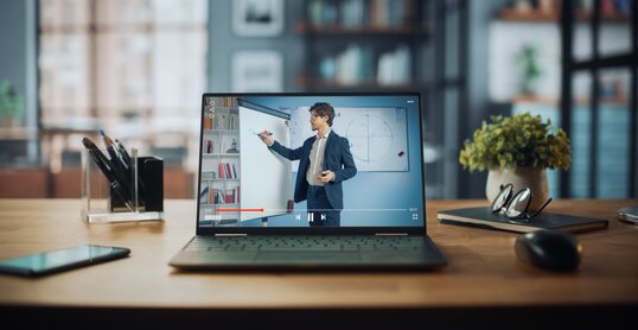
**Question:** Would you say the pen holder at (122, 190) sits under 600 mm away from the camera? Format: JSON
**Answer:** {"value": false}

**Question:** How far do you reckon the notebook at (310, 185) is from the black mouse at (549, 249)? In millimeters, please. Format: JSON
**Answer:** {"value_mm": 317}

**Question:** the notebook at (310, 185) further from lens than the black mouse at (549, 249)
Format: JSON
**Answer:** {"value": true}

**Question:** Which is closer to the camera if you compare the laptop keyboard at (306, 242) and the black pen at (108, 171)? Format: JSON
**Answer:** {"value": "laptop keyboard"}

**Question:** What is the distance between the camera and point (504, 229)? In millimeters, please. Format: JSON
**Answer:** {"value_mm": 1231}

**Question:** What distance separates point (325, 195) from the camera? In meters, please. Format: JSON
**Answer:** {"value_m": 1.174}

